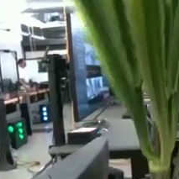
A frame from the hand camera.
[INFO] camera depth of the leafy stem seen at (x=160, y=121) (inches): 4.0
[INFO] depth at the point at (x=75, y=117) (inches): 43.8
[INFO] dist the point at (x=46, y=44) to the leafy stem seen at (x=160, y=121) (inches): 227.1
